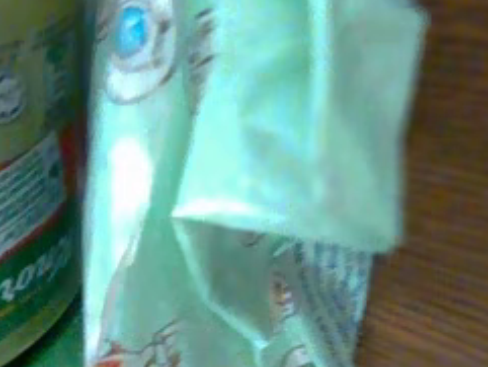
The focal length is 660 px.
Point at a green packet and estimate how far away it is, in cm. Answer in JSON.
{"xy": [258, 25], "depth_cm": 6.9}
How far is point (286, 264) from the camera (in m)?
0.085
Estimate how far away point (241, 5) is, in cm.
6.9
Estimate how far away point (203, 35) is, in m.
0.069
